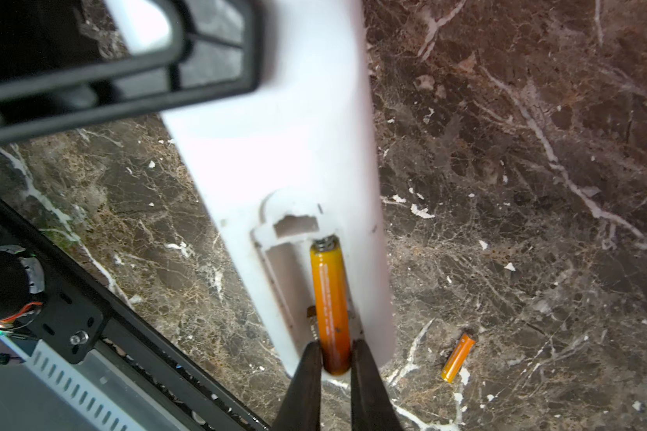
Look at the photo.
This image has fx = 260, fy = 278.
Operator: Would shoving the orange battery @ (452, 366) leftward bring it closer to the middle of the picture?
Robot: yes
Operator: Would at least one of these be false in the camera view: 'the marble is right of the gripper', 'the gripper is left of the marble'?
Robot: no
Operator: Relative to the marble, is a leftward gripper move in the camera view a move toward or away from it?
Robot: away from
Operator: Is the orange battery @ (452, 366) lost if only the left half of the frame is kept?
Robot: yes
